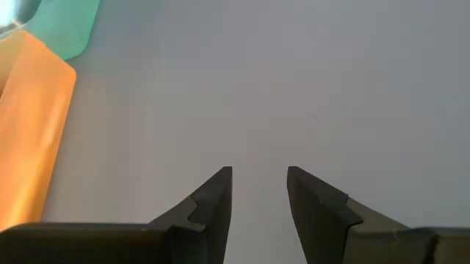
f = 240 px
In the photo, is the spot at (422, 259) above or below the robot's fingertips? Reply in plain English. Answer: In the photo, the spot at (422, 259) is below the robot's fingertips.
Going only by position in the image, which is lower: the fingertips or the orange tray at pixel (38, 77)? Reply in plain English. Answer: The fingertips are lower in the image.
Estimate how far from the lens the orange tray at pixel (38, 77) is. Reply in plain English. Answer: It's roughly 26.8 centimetres from the lens.
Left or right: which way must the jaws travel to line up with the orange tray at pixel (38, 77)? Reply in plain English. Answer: Confirmed: left.
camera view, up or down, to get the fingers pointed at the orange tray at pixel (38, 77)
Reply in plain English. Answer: Looks like up.
